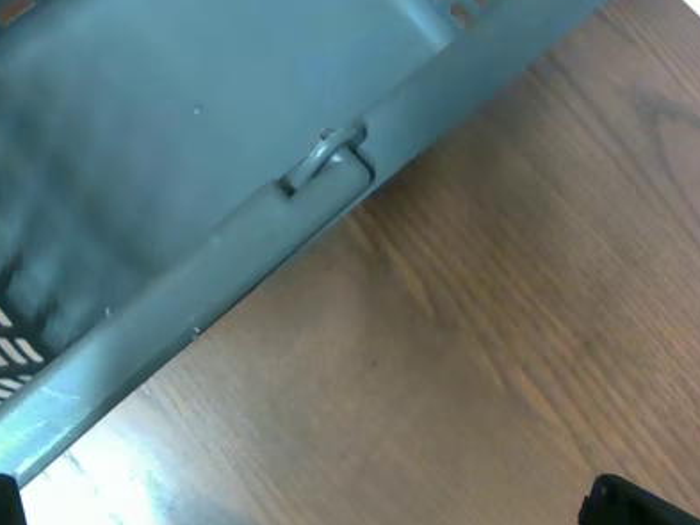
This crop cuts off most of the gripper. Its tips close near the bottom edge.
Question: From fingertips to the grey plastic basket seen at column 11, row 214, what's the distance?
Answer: Something like 357 mm.

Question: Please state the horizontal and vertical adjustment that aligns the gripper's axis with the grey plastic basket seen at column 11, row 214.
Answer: The gripper should go 191 mm left and 41 mm down.

